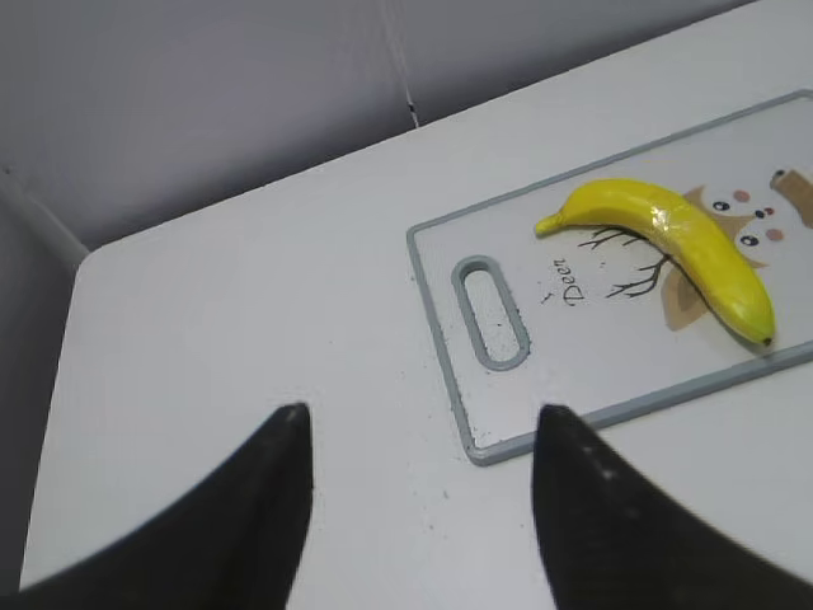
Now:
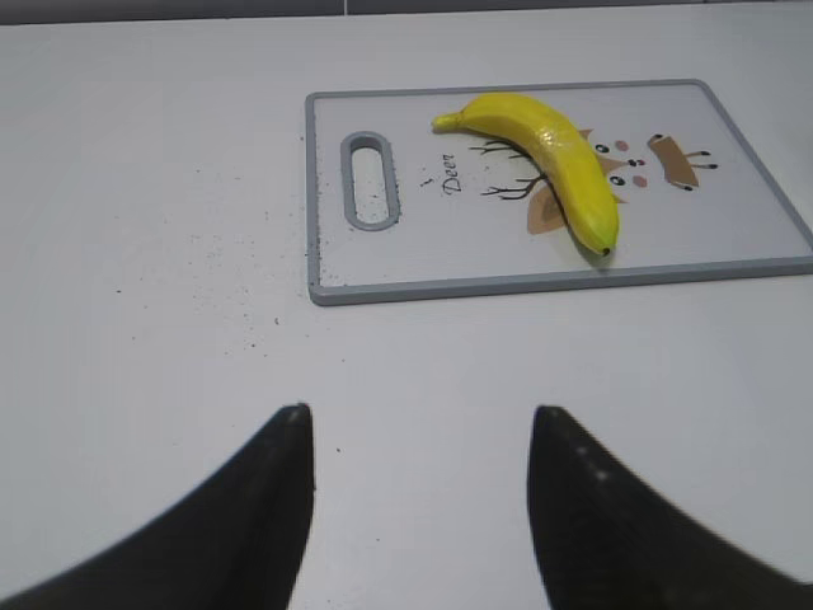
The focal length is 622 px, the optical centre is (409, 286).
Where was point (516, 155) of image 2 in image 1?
[630, 240]
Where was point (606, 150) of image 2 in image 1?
[726, 207]
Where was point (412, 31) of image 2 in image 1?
[483, 126]
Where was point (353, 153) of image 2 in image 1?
[465, 280]
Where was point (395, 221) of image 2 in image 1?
[528, 353]
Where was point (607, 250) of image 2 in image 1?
[768, 340]
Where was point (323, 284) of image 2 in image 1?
[478, 444]
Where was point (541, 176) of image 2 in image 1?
[665, 257]
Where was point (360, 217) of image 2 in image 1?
[491, 355]
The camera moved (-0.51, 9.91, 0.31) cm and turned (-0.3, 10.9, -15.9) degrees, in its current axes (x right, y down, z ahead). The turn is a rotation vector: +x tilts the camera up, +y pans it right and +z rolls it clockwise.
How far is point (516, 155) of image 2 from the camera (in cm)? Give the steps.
Match in image 1: (630, 240)
Lens distortion: small
Corrected for the turn = (630, 240) rotated by (0.3, -10.9, 15.9) degrees = (509, 283)
Parallax in y = 283 - 155 = 128 px
Pixels from centre = 283 - 286 = -3 px
Depth = (focal length * move down - pixels from centre * move ahead) / parallax = (622 * 9.91 - (-3) * 0.31) / 128 = (6164.02 - (-0.93)) / 128 = 6164.95 / 128 = 48.2 cm
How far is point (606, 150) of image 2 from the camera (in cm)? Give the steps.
Match in image 1: (726, 207)
Lens distortion: small
Corrected for the turn = (726, 207) rotated by (0.3, -10.9, 15.9) degrees = (599, 277)
Parallax in y = 277 - 150 = 127 px
Pixels from centre = 277 - 286 = -9 px
Depth = (focal length * move down - pixels from centre * move ahead) / parallax = (622 * 9.91 - (-9) * 0.31) / 127 = (6164.02 - (-2.79)) / 127 = 6166.81 / 127 = 48.6 cm
